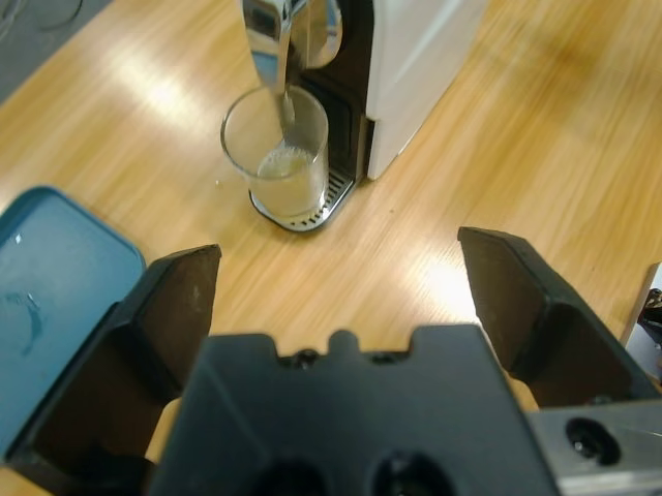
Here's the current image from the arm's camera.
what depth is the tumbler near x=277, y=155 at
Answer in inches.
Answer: 11.3
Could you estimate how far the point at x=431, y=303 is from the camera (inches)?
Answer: 11.3
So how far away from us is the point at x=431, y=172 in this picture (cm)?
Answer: 31.9
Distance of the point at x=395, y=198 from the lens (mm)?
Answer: 312
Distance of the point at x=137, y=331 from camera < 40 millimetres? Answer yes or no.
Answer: no
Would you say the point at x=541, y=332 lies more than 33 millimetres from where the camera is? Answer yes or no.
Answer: yes
